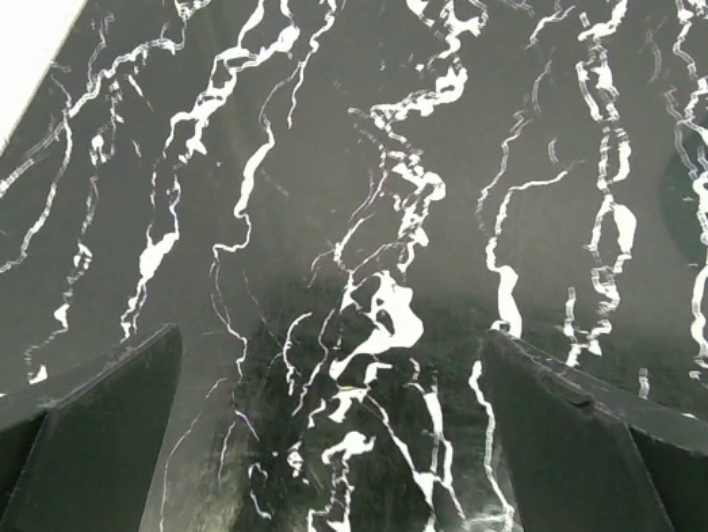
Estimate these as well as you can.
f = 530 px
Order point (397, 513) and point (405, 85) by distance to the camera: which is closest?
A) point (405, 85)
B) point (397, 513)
B) point (397, 513)
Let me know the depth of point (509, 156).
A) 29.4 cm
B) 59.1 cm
A) 29.4 cm
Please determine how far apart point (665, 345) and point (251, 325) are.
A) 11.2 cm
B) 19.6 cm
B) 19.6 cm
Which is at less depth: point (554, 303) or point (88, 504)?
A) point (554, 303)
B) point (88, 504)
B) point (88, 504)
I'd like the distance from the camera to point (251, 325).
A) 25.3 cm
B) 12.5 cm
A) 25.3 cm
